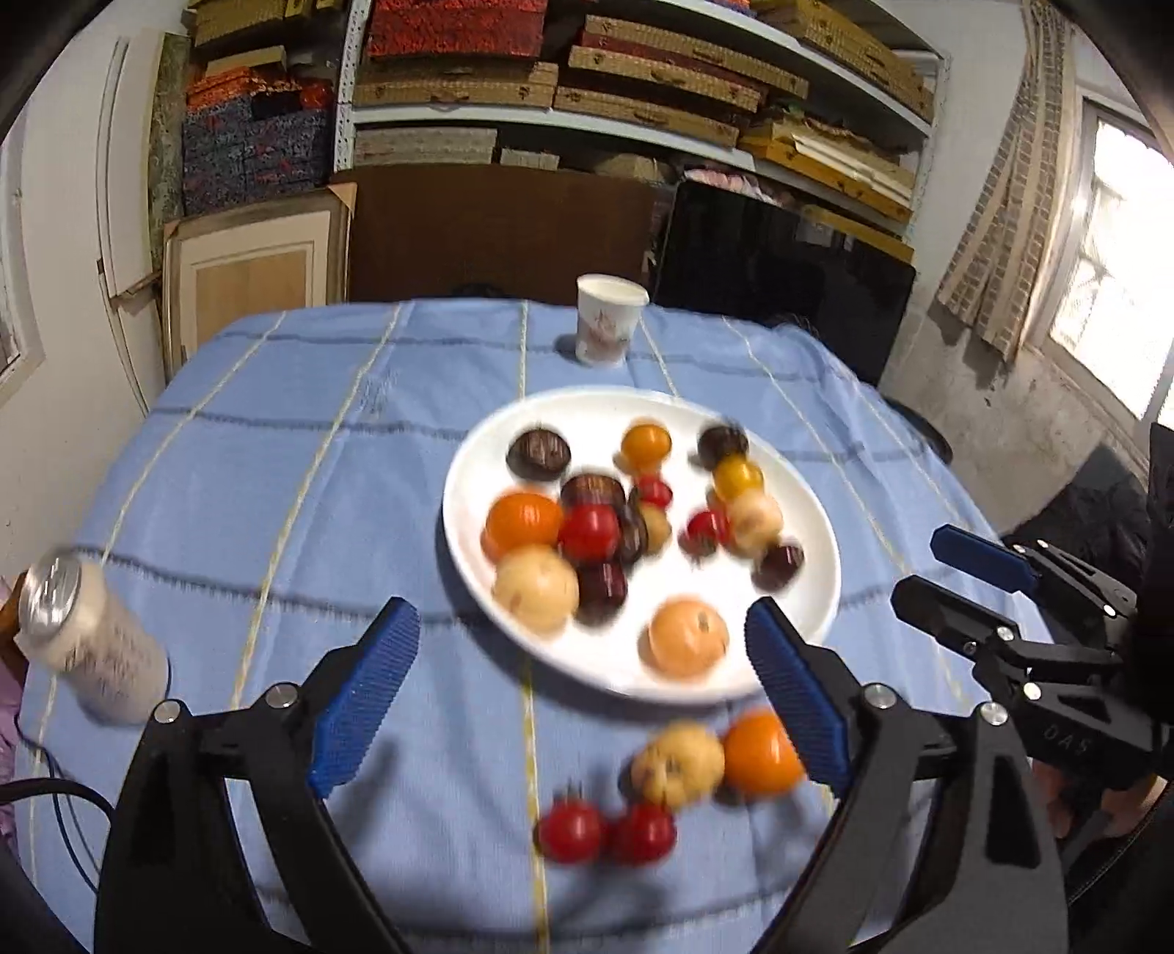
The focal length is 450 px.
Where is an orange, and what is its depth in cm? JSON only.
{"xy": [764, 766], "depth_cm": 16.1}
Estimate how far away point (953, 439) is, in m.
1.210
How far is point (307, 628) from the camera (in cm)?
20.6
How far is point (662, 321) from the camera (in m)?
0.584
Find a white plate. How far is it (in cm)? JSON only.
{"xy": [593, 419], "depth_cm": 35.5}
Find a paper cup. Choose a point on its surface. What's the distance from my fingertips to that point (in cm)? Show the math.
Where the fingertips would meet: pixel (579, 601), depth: about 13.1 cm
Paper cup: pixel (613, 303), depth: about 40.9 cm
Forward = object depth - fingertip depth = 40.9 - 13.1 = 27.8 cm
Right of the fingertips: about 3.3 cm
Down from the fingertips: about -20.8 cm
Distance = sqrt(forward^2 + right^2 + down^2) = sqrt(27.8^2 + 3.3^2 + (-20.8)^2) = 34.9 cm
